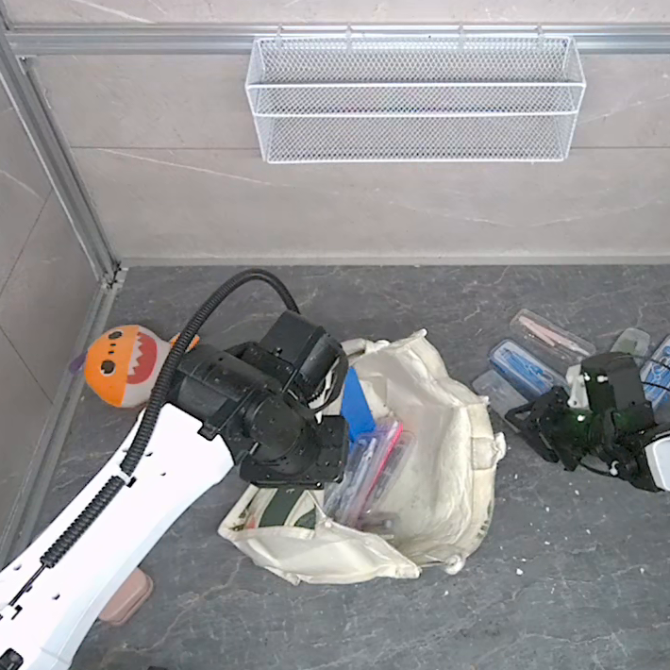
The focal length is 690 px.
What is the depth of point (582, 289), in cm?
120.4
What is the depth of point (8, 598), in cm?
41.2
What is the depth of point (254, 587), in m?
0.871
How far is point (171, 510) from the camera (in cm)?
46.8
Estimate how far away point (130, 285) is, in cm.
120.1
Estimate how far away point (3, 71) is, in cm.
94.6
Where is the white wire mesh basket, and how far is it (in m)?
(409, 107), 1.024 m
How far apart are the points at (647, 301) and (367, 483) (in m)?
0.598
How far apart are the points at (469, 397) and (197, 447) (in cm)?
40.6
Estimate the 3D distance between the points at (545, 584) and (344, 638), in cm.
26.0
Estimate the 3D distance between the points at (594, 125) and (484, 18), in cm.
24.7
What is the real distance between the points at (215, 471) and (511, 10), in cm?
73.1
